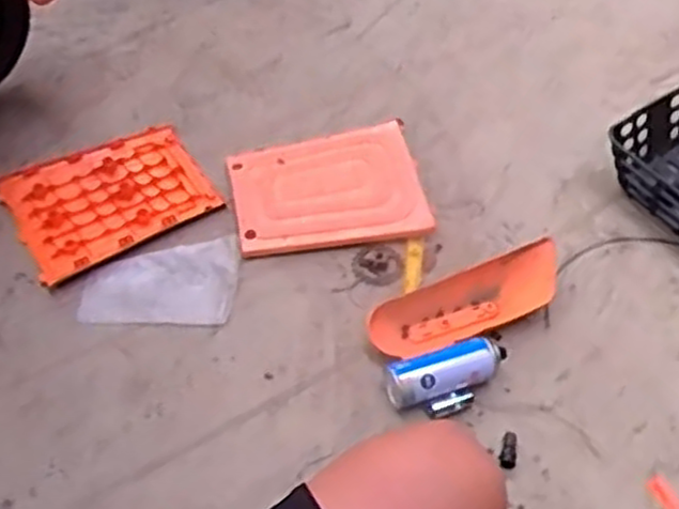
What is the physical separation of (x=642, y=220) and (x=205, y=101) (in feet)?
2.85

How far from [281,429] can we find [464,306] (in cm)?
37.2

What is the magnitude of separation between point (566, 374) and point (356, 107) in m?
0.71

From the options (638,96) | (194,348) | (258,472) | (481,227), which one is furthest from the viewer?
(638,96)

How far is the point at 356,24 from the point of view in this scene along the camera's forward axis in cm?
184.6

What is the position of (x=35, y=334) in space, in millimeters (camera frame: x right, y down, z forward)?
(-471, 124, 1238)

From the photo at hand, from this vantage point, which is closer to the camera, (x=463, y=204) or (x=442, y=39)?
(x=463, y=204)

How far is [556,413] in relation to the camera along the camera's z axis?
3.994 ft

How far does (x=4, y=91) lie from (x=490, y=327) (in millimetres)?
1020

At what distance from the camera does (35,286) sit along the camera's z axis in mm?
1287

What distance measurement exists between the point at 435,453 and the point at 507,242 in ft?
2.92

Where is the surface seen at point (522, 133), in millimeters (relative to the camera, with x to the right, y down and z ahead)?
(363, -241, 1581)

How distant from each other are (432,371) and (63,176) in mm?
734

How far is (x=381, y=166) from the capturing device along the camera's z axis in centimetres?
148.7

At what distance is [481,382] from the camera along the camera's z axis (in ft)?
3.95

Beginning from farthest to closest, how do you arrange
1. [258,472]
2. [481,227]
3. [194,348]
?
[481,227], [194,348], [258,472]

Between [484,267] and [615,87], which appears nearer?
[484,267]

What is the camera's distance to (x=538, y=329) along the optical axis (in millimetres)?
1309

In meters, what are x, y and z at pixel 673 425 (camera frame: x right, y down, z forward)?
(0.511, 0.261, 1.214)

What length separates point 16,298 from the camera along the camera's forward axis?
1274mm

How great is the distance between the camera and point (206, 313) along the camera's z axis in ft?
4.25

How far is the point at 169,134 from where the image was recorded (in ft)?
4.98

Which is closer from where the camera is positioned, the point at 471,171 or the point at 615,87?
the point at 471,171
